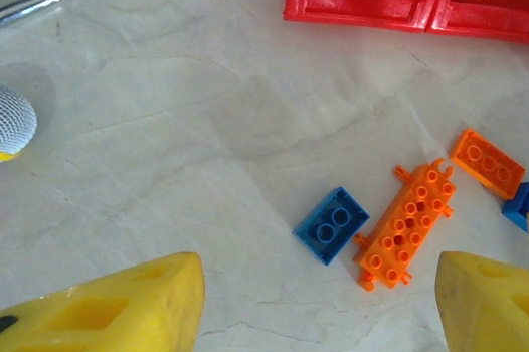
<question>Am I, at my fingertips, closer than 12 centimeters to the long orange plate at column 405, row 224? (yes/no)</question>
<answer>No</answer>
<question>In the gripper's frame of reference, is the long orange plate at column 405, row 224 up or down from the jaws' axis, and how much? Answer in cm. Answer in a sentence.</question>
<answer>The TCP, moving up or down in the gripper's frame to center on the long orange plate at column 405, row 224, needs to go 12.9 centimeters down.</answer>
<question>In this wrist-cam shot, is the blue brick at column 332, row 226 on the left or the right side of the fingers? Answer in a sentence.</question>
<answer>To grasp the blue brick at column 332, row 226, the jaws have to slide right.</answer>
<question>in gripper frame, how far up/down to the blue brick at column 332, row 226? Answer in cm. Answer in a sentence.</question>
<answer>The up/down offset of the blue brick at column 332, row 226 from the tool axis, in the end effector's frame, is 11.7 centimeters down.</answer>
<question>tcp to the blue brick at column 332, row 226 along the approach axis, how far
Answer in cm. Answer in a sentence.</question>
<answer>The gripper's remaining advance to be level with the blue brick at column 332, row 226 is 15.4 centimeters.</answer>
